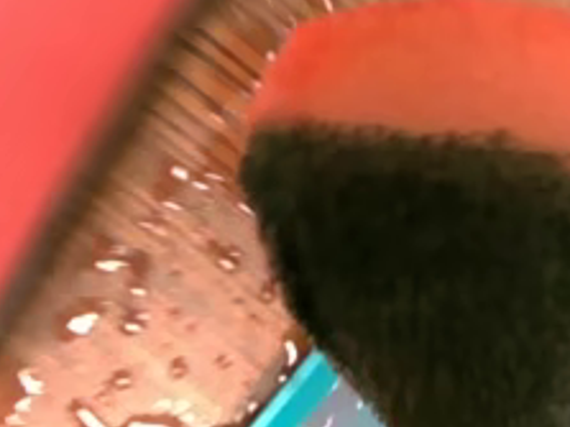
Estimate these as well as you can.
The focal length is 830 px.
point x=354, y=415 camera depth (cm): 26.0
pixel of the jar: not in frame
